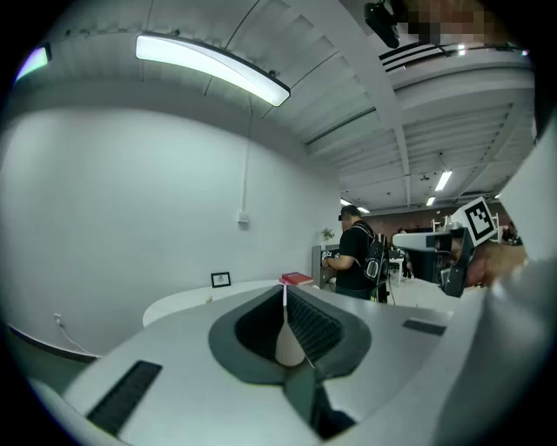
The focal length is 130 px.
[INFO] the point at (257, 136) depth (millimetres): 1321
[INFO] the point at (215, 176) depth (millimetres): 1032
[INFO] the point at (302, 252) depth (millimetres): 1634
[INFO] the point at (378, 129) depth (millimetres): 1147
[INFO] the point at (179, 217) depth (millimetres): 846
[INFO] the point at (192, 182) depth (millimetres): 914
